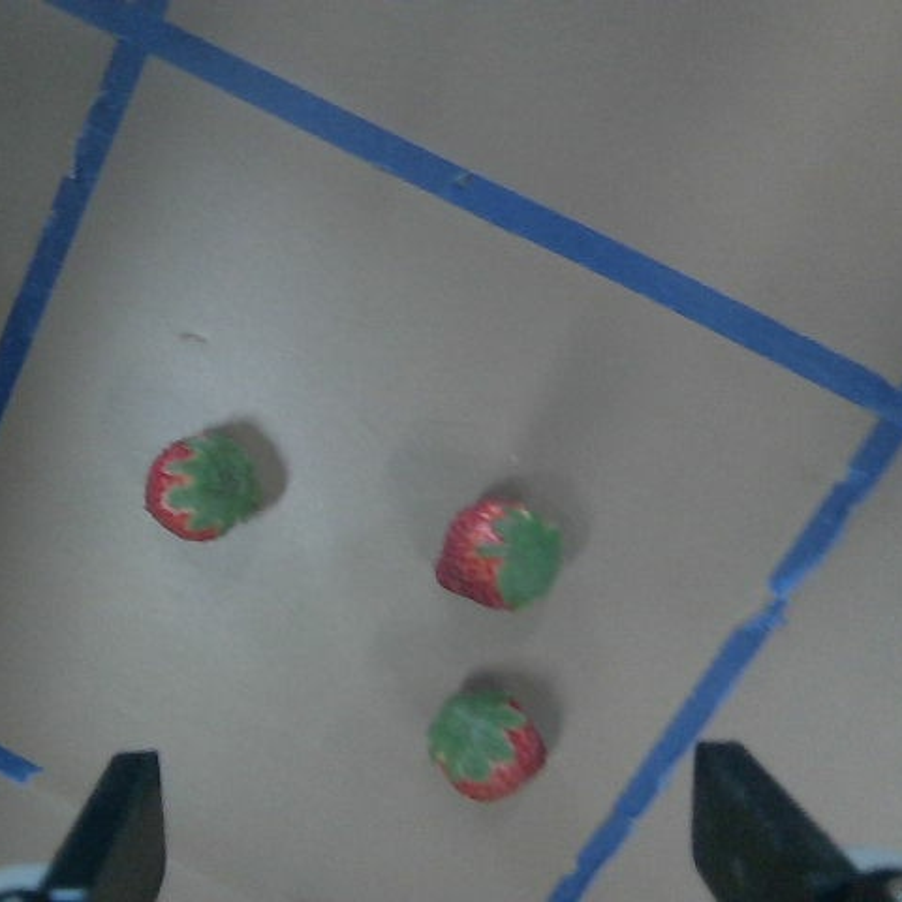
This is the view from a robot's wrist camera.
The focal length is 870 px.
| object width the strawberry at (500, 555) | 3.1 cm |
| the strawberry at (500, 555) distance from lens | 23.2 cm |
